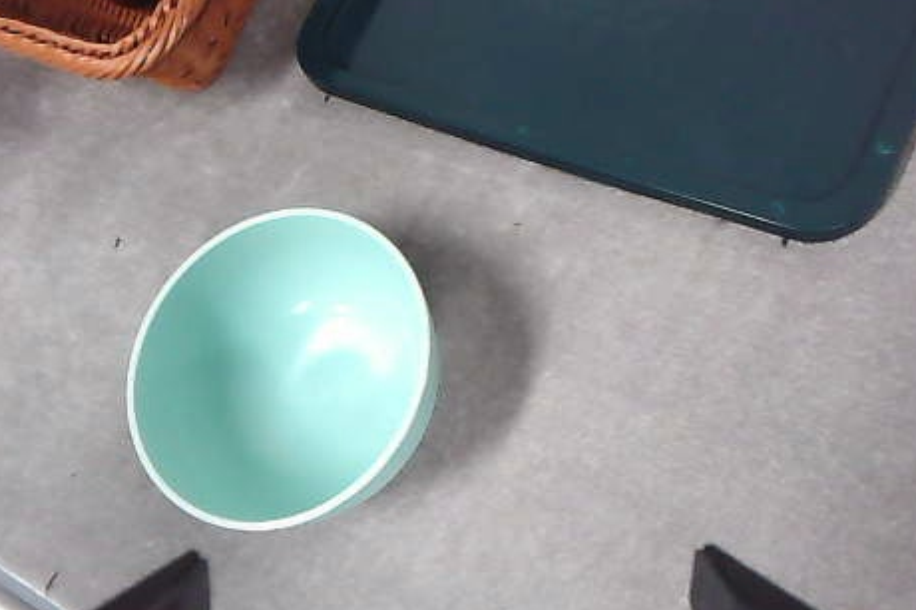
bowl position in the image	(285, 365)
